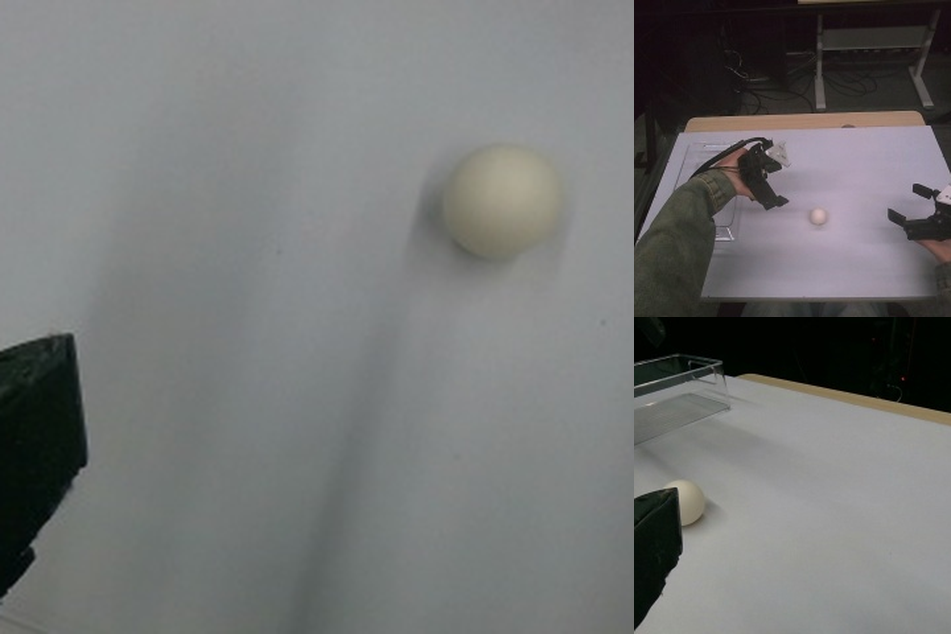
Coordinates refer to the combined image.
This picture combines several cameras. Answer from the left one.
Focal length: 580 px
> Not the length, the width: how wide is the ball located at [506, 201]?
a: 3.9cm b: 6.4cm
a
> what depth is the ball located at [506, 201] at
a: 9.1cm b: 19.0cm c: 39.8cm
b
